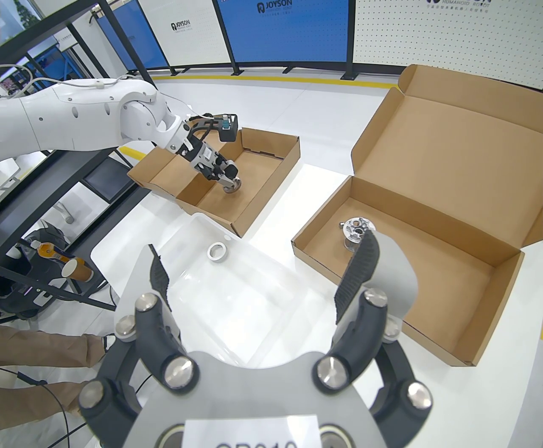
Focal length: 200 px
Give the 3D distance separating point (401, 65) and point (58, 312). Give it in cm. 286.2 cm
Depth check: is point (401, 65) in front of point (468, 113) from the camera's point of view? no
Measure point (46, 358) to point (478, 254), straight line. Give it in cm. 143.5 cm
